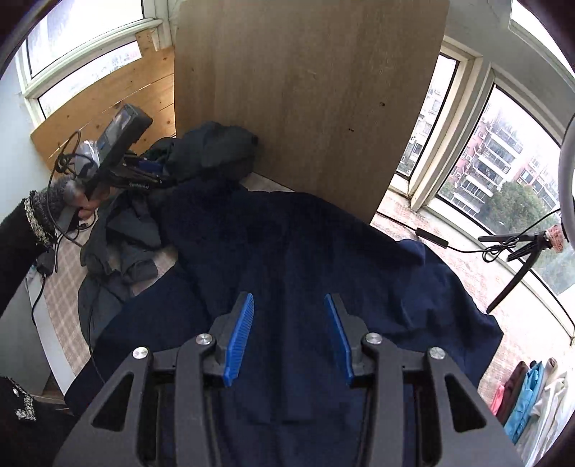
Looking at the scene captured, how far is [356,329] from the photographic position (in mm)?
86

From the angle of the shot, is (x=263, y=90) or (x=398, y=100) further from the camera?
(x=263, y=90)

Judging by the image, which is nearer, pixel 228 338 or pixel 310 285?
pixel 228 338

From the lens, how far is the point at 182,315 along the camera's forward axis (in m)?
0.269

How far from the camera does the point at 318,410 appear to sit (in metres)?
0.213

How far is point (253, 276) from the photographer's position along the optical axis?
1.002 feet

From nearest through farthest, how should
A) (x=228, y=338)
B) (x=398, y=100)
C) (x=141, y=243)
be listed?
(x=228, y=338), (x=398, y=100), (x=141, y=243)

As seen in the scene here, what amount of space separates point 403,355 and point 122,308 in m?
0.362

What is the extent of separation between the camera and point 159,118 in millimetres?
427

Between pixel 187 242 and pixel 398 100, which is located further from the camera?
pixel 187 242

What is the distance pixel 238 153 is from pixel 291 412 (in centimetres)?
38.9

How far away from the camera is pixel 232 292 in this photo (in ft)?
0.958

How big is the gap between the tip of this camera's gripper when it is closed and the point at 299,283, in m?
0.179

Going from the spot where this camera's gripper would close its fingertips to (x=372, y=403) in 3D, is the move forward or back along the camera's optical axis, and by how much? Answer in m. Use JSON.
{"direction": "back", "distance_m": 0.080}

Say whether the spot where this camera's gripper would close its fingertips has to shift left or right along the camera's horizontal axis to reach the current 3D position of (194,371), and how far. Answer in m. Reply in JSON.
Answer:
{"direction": "left", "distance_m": 0.032}

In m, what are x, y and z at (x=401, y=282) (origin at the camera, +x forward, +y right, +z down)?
(0.307, 0.178, 0.063)

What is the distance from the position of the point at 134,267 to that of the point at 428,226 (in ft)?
1.812

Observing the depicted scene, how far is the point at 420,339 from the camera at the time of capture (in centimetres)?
26.7

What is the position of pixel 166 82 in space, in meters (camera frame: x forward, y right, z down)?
(0.381, -0.297, -0.393)

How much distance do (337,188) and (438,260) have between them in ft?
0.759

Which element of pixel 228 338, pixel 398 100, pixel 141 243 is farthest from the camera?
pixel 141 243

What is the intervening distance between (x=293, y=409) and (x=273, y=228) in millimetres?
264

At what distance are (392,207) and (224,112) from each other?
0.390 m

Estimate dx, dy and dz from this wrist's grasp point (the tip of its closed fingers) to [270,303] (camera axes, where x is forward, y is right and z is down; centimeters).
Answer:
(16.1, -2.3, 4.8)

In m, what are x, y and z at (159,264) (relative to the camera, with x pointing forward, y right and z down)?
(0.318, -0.208, 0.038)

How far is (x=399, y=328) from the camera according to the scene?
28.2 cm

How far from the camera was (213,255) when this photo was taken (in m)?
0.313
